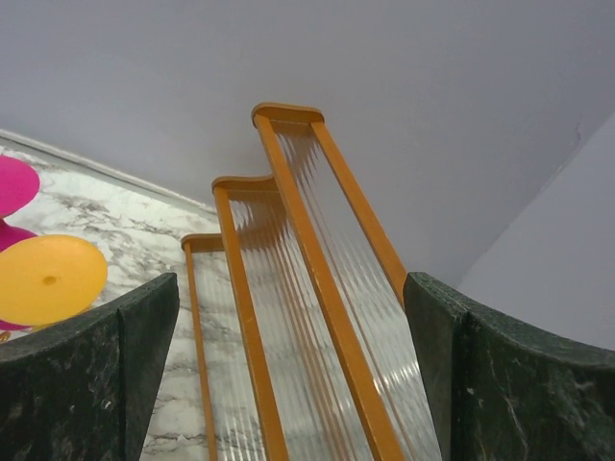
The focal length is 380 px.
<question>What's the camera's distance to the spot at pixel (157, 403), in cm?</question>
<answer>Maybe 50.8 centimeters.</answer>
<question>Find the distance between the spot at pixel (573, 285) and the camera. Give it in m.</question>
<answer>The depth is 0.507 meters.</answer>
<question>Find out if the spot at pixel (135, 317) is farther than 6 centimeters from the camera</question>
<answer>Yes</answer>
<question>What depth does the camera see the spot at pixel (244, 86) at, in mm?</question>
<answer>621 millimeters, roughly.</answer>
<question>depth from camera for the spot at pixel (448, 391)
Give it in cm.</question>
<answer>Close to 10.6 centimeters.</answer>
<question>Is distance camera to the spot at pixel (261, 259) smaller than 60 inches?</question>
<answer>Yes</answer>
